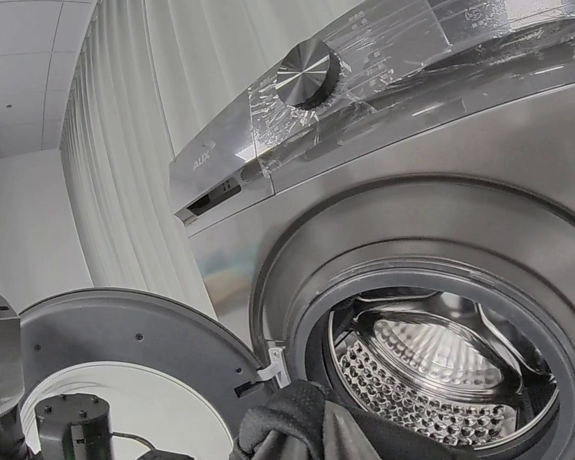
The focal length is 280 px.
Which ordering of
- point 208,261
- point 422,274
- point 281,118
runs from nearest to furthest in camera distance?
1. point 422,274
2. point 281,118
3. point 208,261

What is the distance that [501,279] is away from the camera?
0.173 meters

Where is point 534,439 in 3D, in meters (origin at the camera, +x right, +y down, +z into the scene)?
(0.286, 0.240, 0.193)

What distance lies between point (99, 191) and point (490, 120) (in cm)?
268.3

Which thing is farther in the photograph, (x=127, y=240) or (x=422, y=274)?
(x=127, y=240)

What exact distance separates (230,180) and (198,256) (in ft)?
0.532

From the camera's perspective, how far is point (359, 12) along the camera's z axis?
0.198m

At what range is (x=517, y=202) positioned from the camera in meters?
0.154

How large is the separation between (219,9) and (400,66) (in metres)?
1.003

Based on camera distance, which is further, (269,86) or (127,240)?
(127,240)

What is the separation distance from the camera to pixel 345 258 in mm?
265

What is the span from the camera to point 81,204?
288.4cm

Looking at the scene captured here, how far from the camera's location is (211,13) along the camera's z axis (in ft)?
2.846

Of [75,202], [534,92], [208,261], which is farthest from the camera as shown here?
[75,202]

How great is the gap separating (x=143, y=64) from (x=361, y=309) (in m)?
1.517

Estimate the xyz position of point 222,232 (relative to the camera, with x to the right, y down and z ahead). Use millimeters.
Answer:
(-88, 3, 370)

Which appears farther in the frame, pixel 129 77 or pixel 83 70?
pixel 83 70

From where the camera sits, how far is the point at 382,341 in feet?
1.966

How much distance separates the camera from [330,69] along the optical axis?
0.210 metres

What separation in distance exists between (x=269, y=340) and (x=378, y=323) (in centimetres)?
34.6

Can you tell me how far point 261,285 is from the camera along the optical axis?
1.143ft

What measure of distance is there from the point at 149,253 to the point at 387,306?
149.5 cm

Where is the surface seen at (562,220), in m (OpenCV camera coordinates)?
(0.182, -0.011, 0.134)
